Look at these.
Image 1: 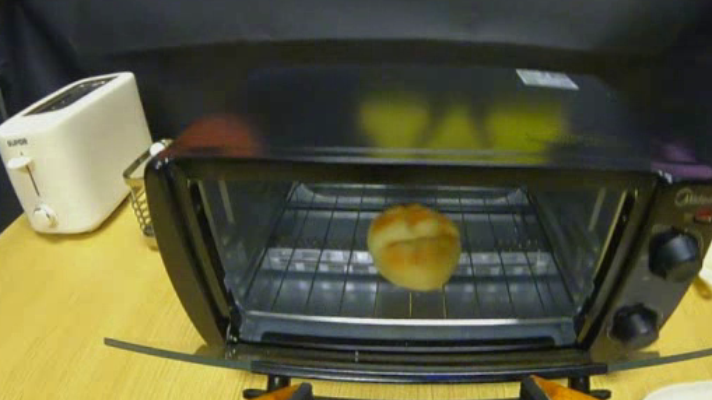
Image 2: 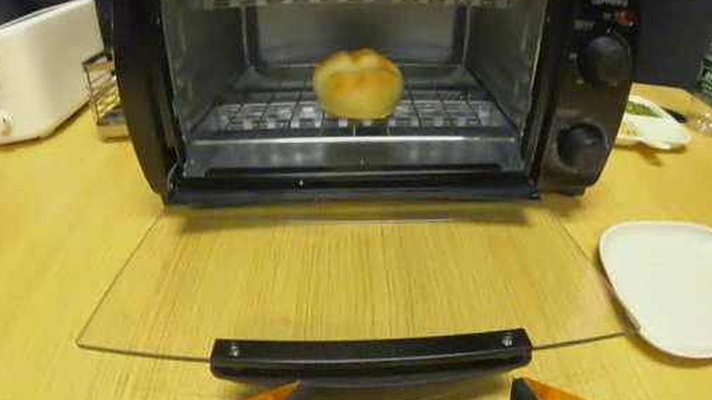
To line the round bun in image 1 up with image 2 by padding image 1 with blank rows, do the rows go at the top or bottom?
bottom
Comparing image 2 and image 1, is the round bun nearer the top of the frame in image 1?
no
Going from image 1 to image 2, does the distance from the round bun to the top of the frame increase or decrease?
decrease
